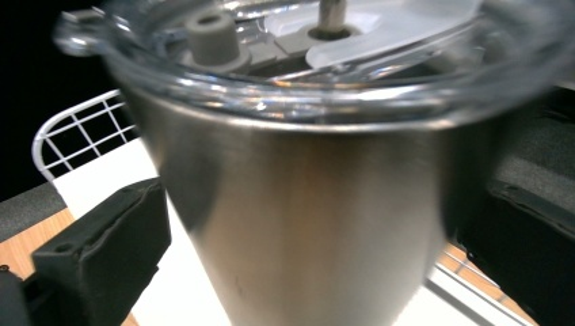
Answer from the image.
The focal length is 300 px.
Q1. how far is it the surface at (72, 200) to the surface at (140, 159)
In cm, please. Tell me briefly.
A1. Approximately 5.8 centimeters.

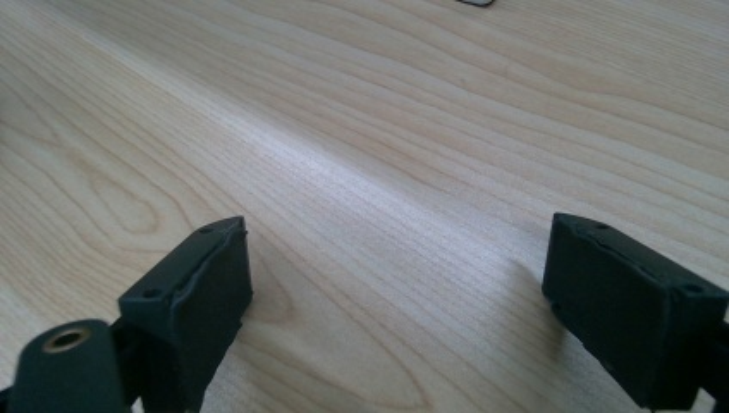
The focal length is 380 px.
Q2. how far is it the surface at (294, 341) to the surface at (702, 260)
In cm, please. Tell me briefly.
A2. Approximately 11.8 centimeters.

